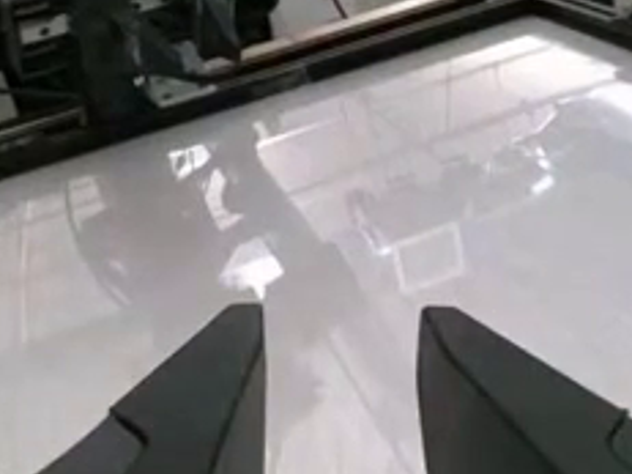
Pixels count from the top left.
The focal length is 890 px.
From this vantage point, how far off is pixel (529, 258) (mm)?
433 millimeters.
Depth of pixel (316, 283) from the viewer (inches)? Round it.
18 inches.
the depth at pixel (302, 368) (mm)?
390 millimeters.
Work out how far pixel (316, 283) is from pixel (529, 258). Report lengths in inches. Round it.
4 inches.
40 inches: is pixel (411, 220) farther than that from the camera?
No.
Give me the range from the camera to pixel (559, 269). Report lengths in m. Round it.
0.42 meters.
